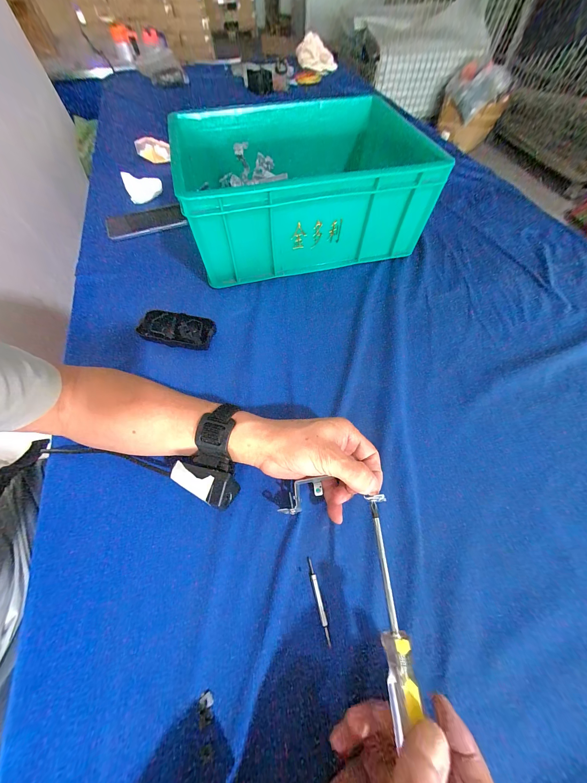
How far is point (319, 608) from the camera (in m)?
0.24
